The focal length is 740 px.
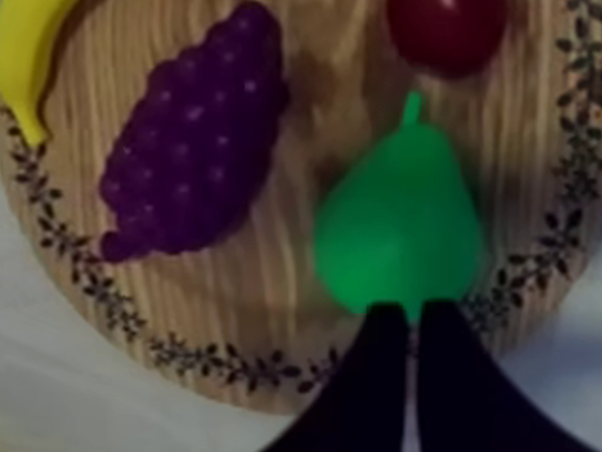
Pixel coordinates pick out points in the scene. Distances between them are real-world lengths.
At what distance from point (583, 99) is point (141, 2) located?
219 mm

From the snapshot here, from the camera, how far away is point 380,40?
0.33 m

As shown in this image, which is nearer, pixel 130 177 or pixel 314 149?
pixel 130 177

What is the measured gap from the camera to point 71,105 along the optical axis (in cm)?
37.0

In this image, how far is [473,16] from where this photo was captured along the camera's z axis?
278mm

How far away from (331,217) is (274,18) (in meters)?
0.09

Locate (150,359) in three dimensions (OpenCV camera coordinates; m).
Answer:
(-0.082, 0.073, 0.390)

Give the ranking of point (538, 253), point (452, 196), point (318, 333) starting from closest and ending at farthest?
point (452, 196) → point (538, 253) → point (318, 333)

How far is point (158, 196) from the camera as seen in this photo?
315 millimetres

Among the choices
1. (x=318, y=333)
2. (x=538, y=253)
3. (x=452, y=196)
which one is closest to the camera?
(x=452, y=196)

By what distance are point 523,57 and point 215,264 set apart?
18.2cm

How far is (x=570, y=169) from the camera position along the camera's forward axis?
312 mm

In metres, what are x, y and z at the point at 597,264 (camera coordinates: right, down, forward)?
(0.139, 0.019, 0.326)

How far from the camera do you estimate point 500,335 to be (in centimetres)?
33.8

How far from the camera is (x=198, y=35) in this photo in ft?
1.14

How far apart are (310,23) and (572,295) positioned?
0.18m

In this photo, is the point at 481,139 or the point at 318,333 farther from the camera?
the point at 318,333

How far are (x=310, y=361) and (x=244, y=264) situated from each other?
5.9 centimetres

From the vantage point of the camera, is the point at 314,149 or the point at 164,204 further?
the point at 314,149

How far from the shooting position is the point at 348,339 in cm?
36.0

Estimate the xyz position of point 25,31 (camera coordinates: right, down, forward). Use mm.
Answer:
(-135, -91, 328)

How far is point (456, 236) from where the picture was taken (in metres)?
0.29

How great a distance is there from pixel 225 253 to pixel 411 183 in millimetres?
121
